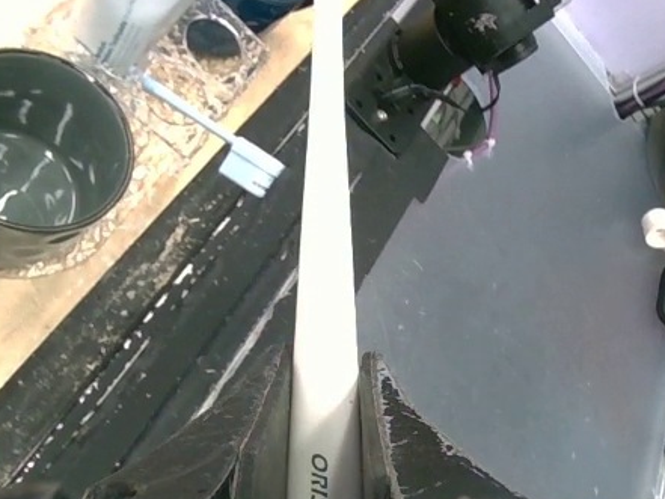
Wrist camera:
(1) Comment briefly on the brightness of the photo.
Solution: Bright, with some washed-out areas
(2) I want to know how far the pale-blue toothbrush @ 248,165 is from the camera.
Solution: About 33 cm.
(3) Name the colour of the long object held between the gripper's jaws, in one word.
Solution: White
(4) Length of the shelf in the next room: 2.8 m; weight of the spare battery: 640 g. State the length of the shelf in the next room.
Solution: The shelf in the next room is 2.8 m long.
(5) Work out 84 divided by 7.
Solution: It's 12
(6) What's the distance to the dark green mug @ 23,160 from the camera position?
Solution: About 37 cm.
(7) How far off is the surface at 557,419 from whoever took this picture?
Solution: About 58 cm.
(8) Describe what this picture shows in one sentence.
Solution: A gripper holds a long, pale object above a worn dark surface, with a dark cup and a small brush on a clear textured tray nearby.
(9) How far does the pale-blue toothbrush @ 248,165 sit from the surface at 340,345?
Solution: About 22 cm.
